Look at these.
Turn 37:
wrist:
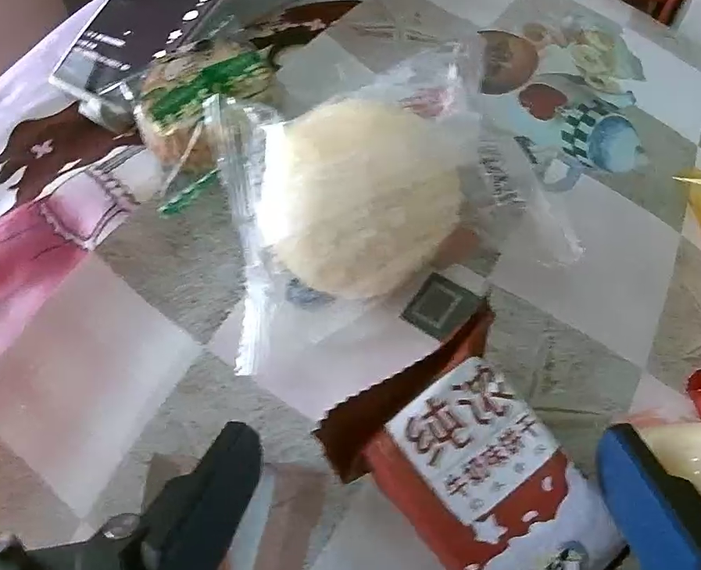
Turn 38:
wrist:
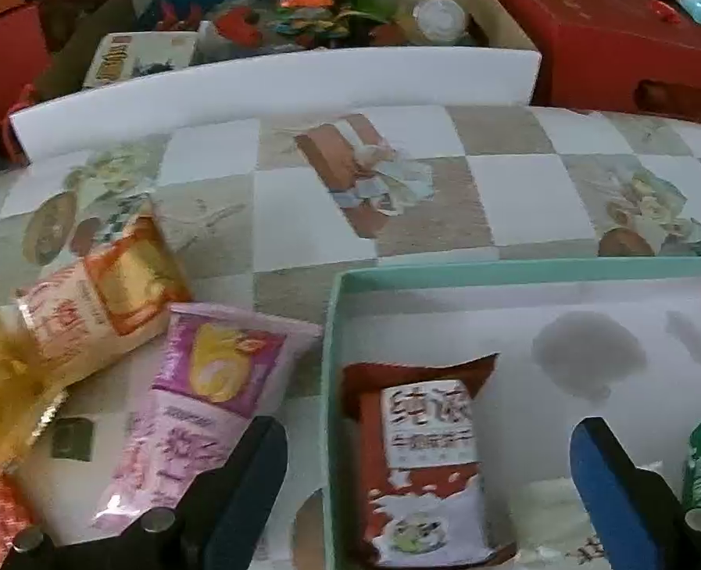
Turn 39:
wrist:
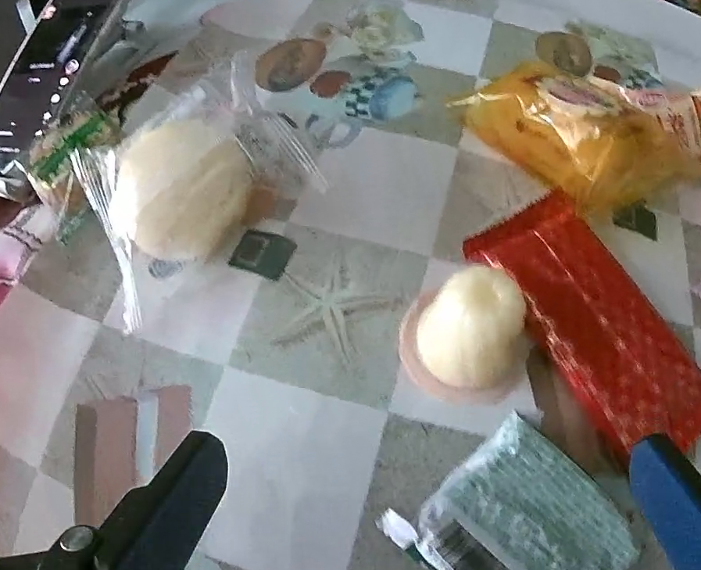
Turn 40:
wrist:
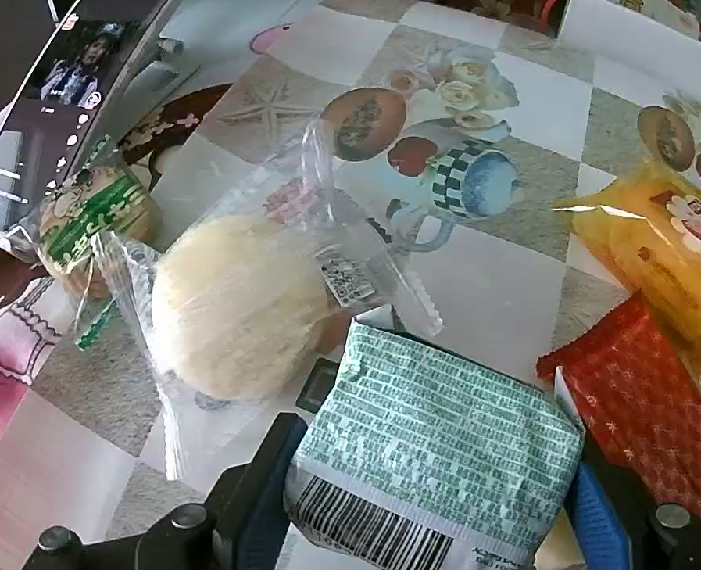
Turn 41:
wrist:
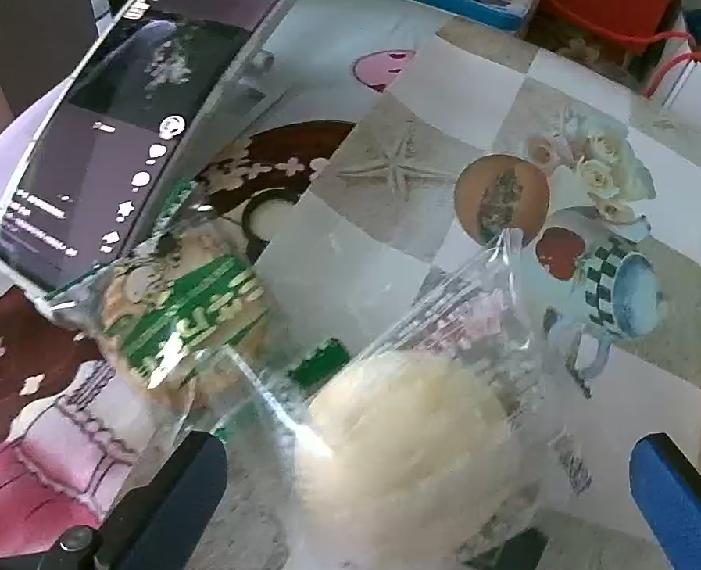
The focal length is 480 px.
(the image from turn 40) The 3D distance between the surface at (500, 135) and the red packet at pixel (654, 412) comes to 0.15 meters.
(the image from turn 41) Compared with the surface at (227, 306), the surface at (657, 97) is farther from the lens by 0.14 meters.
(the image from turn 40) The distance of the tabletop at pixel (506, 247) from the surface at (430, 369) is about 0.10 meters.
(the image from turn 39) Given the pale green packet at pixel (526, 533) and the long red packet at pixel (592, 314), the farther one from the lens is the long red packet.
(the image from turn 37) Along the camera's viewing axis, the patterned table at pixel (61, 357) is 0.13 meters out.
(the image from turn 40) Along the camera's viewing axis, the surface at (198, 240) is 0.13 meters out.
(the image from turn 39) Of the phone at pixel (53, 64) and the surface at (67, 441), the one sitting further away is the phone at pixel (53, 64).
